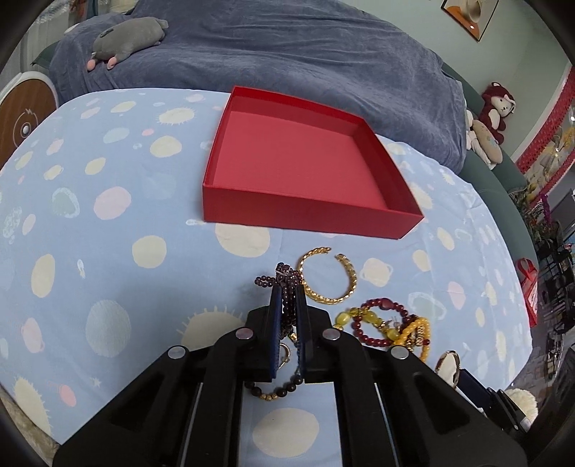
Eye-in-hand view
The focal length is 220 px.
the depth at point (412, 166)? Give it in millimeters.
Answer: 414 mm.
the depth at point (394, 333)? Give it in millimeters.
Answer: 179 mm.
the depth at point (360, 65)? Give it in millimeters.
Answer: 877 mm.
